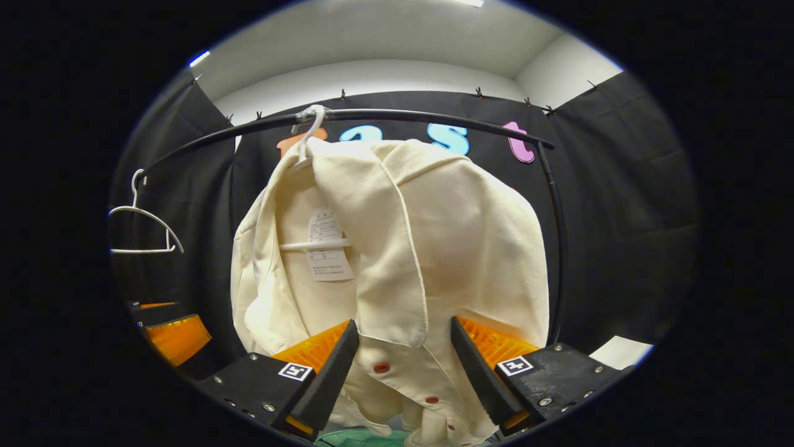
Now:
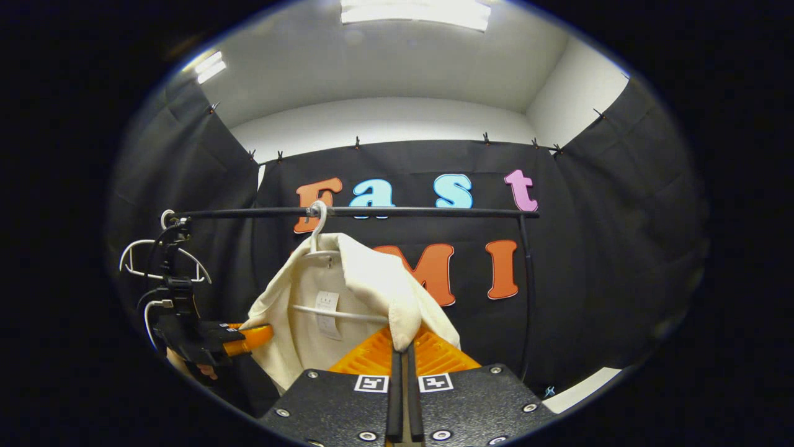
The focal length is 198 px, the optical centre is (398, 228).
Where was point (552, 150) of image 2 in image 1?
[545, 110]
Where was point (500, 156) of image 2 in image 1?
[494, 108]
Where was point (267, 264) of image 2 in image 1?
hidden
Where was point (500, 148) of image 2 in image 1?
[494, 102]
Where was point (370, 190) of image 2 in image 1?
[357, 136]
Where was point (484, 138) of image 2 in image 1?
[476, 92]
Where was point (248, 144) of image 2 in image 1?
[227, 111]
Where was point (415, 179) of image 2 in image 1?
[407, 124]
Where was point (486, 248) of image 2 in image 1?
hidden
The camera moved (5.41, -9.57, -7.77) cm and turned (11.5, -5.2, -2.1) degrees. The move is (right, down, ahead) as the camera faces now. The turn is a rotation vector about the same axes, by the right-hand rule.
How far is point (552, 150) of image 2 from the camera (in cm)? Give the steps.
In image 1: (545, 110)
Lens distortion: too large to triangulate
Estimated depth: about 111.9 cm
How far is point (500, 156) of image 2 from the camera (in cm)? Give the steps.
In image 1: (494, 108)
Lens distortion: too large to triangulate
Estimated depth: about 107.6 cm
